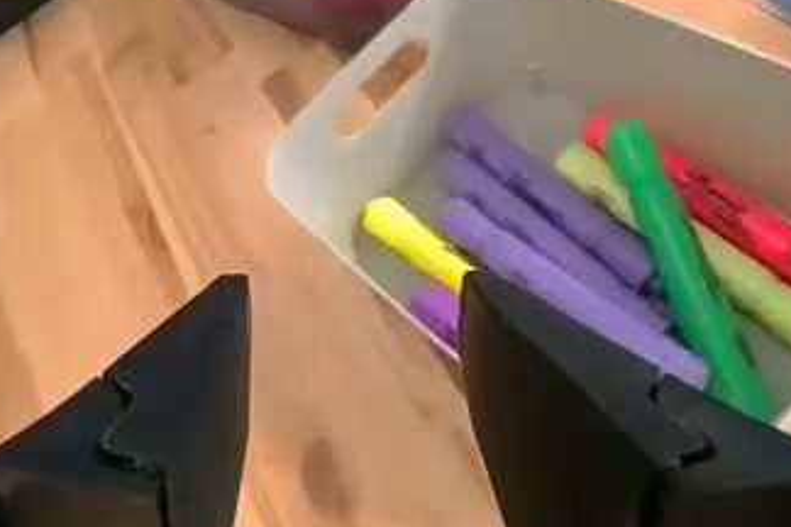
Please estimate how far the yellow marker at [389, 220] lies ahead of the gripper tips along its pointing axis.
9 inches
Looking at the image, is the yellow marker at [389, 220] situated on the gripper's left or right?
right
